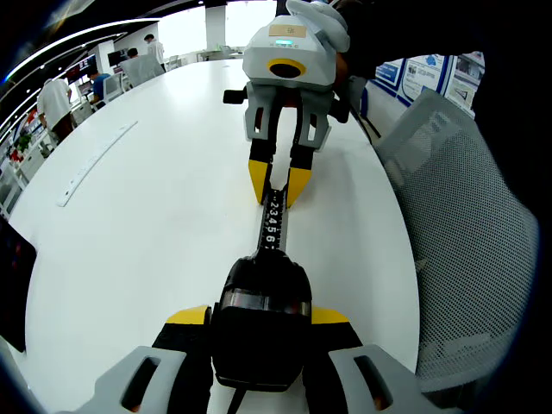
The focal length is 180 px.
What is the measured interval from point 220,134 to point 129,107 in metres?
0.523

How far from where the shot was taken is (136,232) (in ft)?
0.574

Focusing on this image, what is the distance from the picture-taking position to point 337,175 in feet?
0.817

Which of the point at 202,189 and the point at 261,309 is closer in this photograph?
the point at 261,309

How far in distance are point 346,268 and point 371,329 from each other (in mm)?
71

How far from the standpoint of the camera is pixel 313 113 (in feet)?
0.509

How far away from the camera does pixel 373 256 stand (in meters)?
0.178

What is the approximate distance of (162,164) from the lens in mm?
244

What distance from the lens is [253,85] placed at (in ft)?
0.492

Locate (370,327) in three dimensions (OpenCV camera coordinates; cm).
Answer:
(10.2, 10.7, 13.3)

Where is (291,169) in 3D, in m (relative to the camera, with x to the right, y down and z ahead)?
(0.026, -0.048, 0.178)

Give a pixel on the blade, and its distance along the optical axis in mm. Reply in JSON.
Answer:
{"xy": [272, 222], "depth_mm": 189}

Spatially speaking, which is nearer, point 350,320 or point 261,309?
point 261,309

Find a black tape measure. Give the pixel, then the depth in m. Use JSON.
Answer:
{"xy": [261, 323], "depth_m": 0.069}

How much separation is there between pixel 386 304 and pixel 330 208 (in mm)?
132

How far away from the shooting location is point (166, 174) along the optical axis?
0.755ft

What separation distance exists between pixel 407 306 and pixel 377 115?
8.316 feet

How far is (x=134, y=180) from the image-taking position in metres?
0.222

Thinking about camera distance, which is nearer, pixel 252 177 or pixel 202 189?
pixel 252 177

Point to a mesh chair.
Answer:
(457,249)
